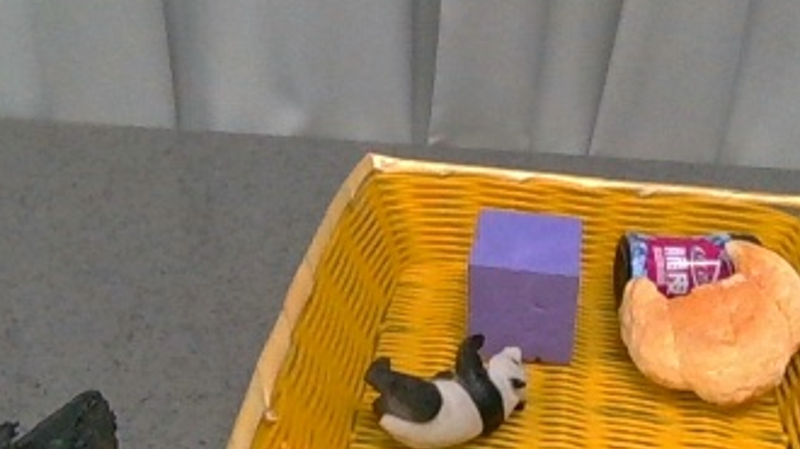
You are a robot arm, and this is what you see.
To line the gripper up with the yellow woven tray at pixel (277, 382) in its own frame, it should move 7.1 cm to the left and 18.8 cm down.
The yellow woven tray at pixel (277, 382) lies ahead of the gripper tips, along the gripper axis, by 25.1 cm.
